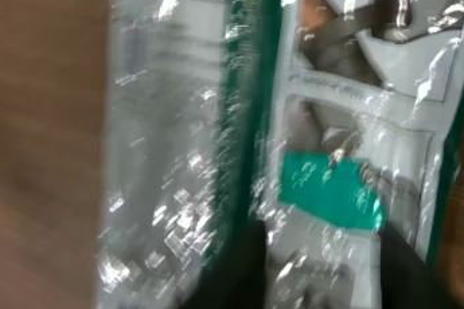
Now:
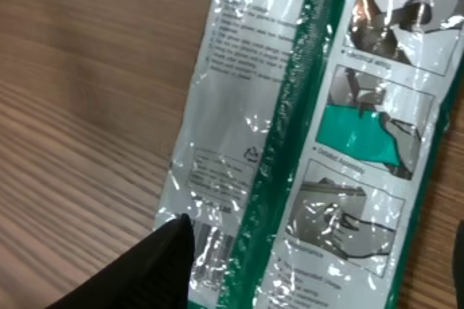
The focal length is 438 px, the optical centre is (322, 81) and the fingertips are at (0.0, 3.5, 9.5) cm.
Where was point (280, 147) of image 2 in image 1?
[232, 214]
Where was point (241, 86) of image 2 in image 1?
[168, 134]
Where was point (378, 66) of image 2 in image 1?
[347, 93]
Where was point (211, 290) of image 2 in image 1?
out of view
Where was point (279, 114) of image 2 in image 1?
[222, 171]
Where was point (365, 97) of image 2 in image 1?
[334, 139]
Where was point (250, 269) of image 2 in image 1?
out of view
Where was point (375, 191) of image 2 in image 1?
[365, 272]
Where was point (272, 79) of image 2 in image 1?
[206, 122]
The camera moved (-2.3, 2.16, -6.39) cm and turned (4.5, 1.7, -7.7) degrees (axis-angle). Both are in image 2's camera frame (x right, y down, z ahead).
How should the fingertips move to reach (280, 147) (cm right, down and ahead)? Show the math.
Match in image 1: (232, 214)
Lens distortion: small
With the camera's turn undone = (232, 214) rotated by (-4.5, -1.7, 7.7) degrees = (196, 239)
Shift in y = 239 - 147 = 92 px
Pixels from centre = 239 - 81 = 158 px
Depth = (focal length * move down - pixels from centre * move ahead) / shift = (438 * 2.16 - 158 * (-6.39)) / 92 = (946.08 - (-1009.62)) / 92 = 1955.7 / 92 = 21.3 cm
Right of the camera = (x - centre x) * depth / focal length = (280 - 322) * 21.3 / 438 = -2.0 cm
Down from the camera = (y - centre y) * depth / focal length = (147 - 81) * 21.3 / 438 = 3.2 cm
Offset = (right, down, depth) - fingertips = (-2.0, 3.2, 21.3) - (0.0, 3.5, 9.5) = (-2.0, -0.3, 11.8) cm
Would the fingertips close on that exact spot? no
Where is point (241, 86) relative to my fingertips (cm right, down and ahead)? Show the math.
Match in image 1: (168, 134)
Lens distortion: small
With the camera's turn undone = (168, 134) rotated by (-4.5, -1.7, 7.7) degrees = (143, 147)
Shift in x = 143 - 241 = -98 px
Pixels from centre = 143 - 322 = -179 px
Depth = (focal length * move right - pixels from centre * move ahead) / shift = (438 * (-2.3) - (-179) * (-6.39)) / (-98) = (-1007.4 - 1143.81) / (-98) = -2151.21 / (-98) = 22.0 cm
Right of the camera = (x - centre x) * depth / focal length = (241 - 322) * 22.0 / 438 = -4.1 cm
Down from the camera = (y - centre y) * depth / focal length = (86 - 81) * 22.0 / 438 = 0.3 cm
Offset = (right, down, depth) - fingertips = (-4.1, 0.3, 22.0) - (0.0, 3.5, 9.5) = (-4.1, -3.2, 12.5) cm
Would the fingertips close on that exact spot? no
